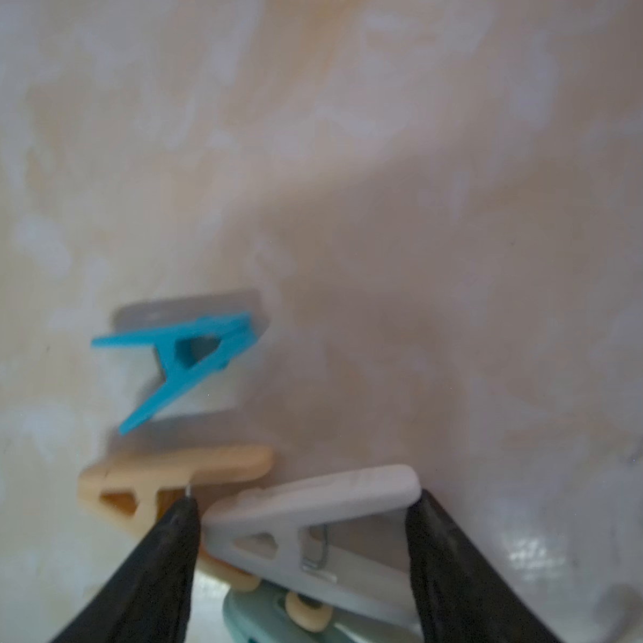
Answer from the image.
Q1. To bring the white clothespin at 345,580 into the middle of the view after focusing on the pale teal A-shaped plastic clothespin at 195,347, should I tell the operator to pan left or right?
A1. right

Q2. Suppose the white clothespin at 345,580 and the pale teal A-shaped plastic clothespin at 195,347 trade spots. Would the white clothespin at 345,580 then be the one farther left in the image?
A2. yes

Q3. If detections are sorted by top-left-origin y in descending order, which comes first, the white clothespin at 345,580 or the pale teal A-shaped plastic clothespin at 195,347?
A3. the white clothespin

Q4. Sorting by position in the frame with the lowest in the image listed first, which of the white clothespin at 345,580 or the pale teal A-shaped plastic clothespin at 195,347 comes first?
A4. the white clothespin

